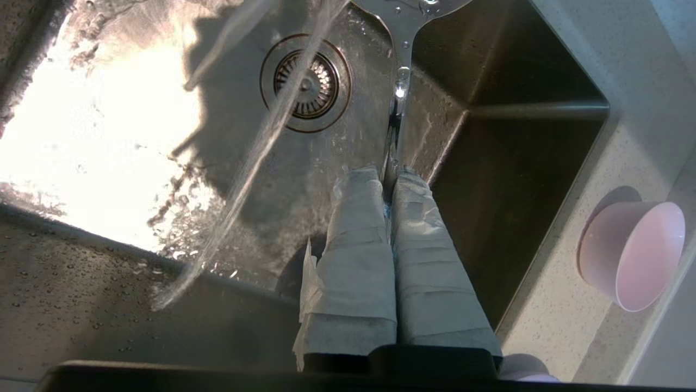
[request] Confirm or deny: the pink bowl is wider than 6 cm.
[reply] Yes.
